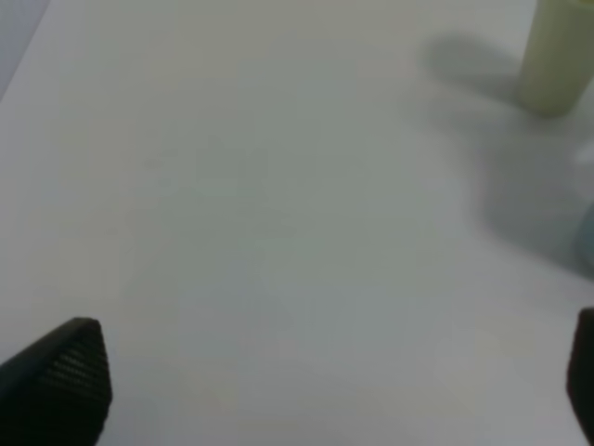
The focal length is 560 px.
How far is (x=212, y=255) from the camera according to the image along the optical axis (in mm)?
375

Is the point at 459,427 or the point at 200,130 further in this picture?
the point at 200,130

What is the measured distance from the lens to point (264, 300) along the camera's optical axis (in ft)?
1.156

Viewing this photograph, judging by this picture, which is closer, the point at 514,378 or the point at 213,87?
the point at 514,378

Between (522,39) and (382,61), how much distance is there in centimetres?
12.7

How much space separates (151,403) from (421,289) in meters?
0.173

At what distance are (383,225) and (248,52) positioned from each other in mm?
220

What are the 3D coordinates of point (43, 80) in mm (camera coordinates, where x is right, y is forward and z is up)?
(-220, 497, 121)

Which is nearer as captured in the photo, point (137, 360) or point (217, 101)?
point (137, 360)

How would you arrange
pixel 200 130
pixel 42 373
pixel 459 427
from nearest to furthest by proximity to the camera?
1. pixel 42 373
2. pixel 459 427
3. pixel 200 130

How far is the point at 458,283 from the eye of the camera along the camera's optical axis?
355 millimetres

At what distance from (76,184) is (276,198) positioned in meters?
0.149

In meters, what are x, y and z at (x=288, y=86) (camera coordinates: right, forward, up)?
(-0.007, 0.476, 0.112)

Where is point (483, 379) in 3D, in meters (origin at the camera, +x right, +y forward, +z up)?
(0.104, 0.317, -0.089)

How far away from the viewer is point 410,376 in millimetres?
319

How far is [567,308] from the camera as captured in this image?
0.343 meters

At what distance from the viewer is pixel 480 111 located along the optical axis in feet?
1.472

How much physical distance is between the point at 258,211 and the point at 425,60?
211mm

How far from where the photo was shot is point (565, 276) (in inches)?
14.01

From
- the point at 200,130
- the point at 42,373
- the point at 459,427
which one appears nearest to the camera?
the point at 42,373

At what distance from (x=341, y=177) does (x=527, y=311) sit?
0.154 metres

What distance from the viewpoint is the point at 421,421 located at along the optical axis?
0.303 m

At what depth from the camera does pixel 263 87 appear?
47.7 centimetres
